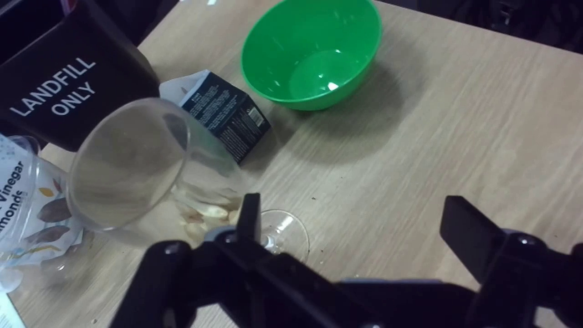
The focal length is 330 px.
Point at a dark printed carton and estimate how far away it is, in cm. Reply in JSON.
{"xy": [227, 119], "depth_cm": 35.6}
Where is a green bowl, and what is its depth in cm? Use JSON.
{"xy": [314, 59], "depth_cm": 42.5}
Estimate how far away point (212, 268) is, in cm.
11.0
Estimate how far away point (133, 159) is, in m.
0.193
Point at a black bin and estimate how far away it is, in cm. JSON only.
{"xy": [69, 86], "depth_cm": 40.5}
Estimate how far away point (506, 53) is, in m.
0.344
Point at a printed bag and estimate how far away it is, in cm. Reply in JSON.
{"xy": [50, 210], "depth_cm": 39.5}
